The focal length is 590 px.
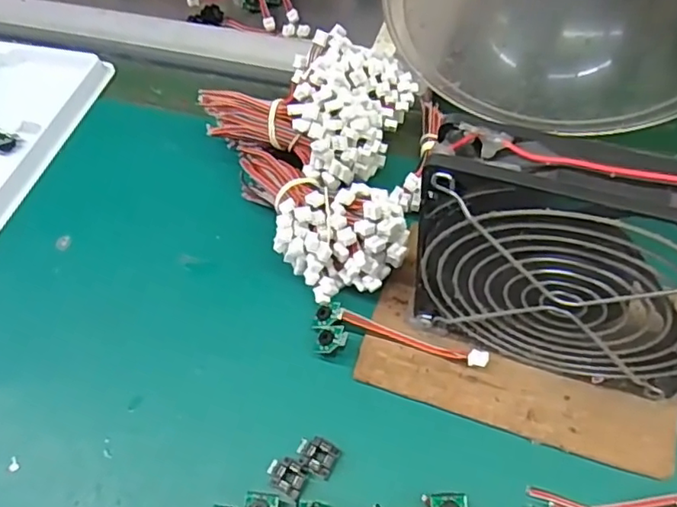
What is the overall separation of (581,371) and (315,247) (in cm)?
13.6

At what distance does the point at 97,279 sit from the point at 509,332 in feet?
0.733

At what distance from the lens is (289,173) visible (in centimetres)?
32.7

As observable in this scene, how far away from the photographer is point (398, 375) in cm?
28.3

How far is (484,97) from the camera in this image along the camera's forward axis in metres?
0.361

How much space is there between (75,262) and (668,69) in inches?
13.43

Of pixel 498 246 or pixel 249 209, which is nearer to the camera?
pixel 498 246

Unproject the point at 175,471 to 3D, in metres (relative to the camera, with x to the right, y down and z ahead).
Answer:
(-0.075, 0.100, 0.270)

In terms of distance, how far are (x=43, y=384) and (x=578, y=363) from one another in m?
0.260

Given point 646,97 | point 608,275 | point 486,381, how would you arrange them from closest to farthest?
point 608,275 → point 486,381 → point 646,97

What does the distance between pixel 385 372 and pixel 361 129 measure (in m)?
0.130

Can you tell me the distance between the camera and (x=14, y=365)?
0.306 metres

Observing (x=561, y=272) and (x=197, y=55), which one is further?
(x=197, y=55)

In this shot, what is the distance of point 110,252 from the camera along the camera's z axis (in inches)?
13.38

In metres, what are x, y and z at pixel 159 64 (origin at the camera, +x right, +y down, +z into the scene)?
(-0.130, -0.137, 0.426)

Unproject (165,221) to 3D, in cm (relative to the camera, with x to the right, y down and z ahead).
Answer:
(-10.3, -1.9, 34.9)

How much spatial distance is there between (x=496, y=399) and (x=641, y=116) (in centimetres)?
18.3

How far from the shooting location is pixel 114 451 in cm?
27.7

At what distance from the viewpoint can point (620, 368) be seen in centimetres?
24.9

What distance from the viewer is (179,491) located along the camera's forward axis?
0.869 ft

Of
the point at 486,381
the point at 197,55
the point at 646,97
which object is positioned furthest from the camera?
the point at 197,55

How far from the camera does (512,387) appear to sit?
275 millimetres

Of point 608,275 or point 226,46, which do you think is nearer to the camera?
point 608,275
